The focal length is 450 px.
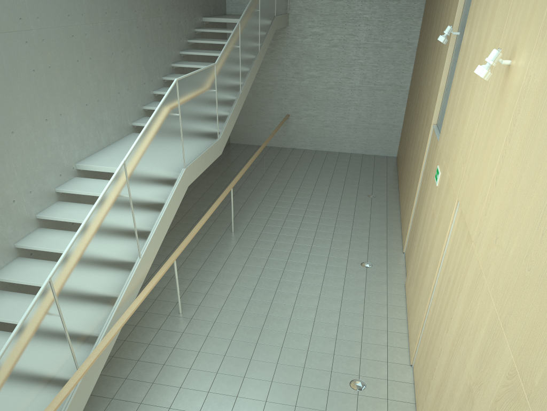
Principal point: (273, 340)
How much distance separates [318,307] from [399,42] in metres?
8.37

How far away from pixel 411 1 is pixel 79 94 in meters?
8.46

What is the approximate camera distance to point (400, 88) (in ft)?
37.4

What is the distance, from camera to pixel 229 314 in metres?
6.17

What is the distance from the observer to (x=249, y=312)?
623cm

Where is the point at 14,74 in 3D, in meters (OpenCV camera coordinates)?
(-2.78, -2.86, 4.88)

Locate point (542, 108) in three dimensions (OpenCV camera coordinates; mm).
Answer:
(1436, -1240, 2423)

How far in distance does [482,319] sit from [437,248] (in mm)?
2070

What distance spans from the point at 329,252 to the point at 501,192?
4.88m

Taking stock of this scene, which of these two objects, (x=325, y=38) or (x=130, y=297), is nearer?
(x=130, y=297)

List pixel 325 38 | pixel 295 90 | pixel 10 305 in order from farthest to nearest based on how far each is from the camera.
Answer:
pixel 295 90
pixel 325 38
pixel 10 305

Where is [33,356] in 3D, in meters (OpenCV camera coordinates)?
(-1.83, 0.11, 3.46)

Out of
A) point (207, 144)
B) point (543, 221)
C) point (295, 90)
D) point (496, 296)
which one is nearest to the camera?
point (543, 221)

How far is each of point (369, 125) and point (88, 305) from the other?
34.4 feet

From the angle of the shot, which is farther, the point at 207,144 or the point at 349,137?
the point at 349,137

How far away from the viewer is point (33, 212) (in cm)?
546

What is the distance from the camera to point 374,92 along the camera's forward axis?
11569mm

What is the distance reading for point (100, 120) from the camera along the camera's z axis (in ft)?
21.5

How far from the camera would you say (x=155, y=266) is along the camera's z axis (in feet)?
23.5

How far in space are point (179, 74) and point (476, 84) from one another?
646cm

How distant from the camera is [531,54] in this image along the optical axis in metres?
2.71

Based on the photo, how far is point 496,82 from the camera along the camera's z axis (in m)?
3.40

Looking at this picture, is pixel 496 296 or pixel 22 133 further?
pixel 22 133
